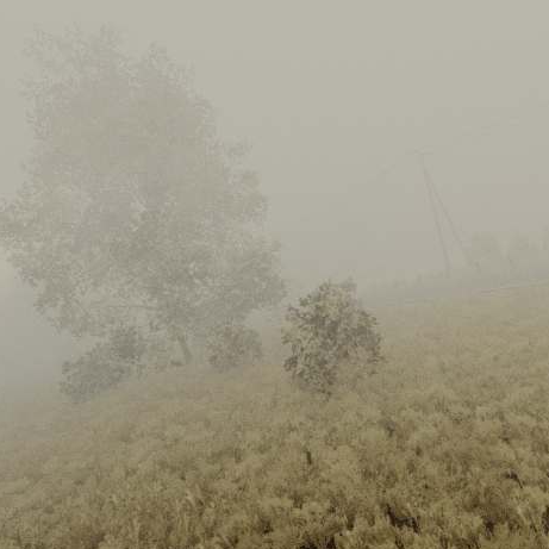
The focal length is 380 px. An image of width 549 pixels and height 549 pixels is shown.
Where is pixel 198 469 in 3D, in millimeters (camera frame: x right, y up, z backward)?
(-1801, -4633, -9148)

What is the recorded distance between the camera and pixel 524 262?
28049 millimetres

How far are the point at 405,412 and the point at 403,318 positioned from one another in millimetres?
11629

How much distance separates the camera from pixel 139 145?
1971 centimetres

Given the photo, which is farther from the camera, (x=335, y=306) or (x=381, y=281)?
(x=381, y=281)

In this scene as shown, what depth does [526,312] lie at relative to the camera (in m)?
13.3

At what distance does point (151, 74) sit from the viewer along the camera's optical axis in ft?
70.9

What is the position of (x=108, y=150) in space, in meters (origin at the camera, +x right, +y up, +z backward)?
(-9.74, 7.31, -22.55)

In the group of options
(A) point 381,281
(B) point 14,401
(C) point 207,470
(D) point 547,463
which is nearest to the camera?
(D) point 547,463

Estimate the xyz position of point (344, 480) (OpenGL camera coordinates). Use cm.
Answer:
(113, -330, -613)

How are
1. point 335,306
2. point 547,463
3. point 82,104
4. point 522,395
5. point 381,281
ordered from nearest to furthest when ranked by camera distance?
point 547,463 → point 522,395 → point 335,306 → point 82,104 → point 381,281

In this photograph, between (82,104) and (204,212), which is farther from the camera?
(204,212)

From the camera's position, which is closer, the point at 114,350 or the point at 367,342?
the point at 367,342

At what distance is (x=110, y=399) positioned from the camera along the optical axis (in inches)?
774

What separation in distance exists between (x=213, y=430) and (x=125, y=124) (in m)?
17.8

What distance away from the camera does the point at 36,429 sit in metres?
18.3

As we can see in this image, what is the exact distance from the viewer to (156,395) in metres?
17.5

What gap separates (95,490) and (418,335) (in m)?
12.1

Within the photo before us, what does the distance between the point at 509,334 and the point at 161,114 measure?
19.4m

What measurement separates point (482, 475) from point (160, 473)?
274 inches

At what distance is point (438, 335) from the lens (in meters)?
14.8
